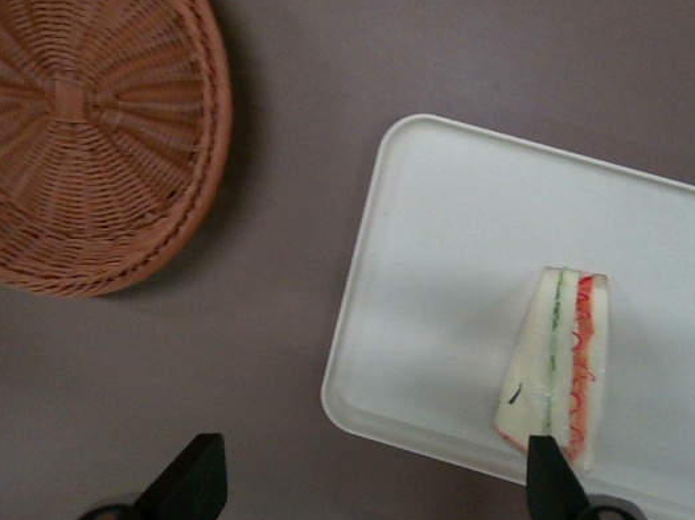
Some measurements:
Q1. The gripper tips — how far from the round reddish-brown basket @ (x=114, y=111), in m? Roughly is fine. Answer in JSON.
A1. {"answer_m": 0.37}

